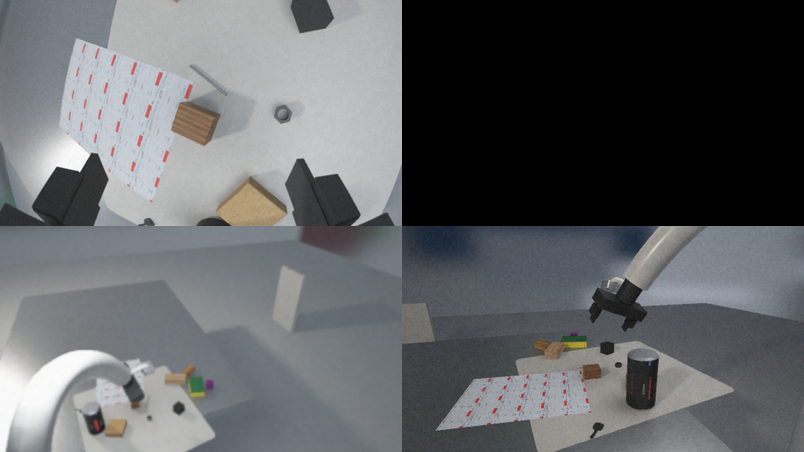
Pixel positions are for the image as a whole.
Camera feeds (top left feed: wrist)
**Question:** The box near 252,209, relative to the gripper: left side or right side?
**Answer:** It's right for the box near 252,209.

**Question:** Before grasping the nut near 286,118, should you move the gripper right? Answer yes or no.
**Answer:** yes

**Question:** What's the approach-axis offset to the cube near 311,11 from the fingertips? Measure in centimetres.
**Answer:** Roughly 12.1 centimetres ahead of the tips.

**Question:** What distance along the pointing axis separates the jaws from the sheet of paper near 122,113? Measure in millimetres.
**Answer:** The sheet of paper near 122,113: 182 millimetres.

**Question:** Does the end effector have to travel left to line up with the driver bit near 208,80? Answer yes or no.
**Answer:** no

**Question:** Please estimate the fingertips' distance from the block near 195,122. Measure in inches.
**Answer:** Around 4.9 inches to the block near 195,122.

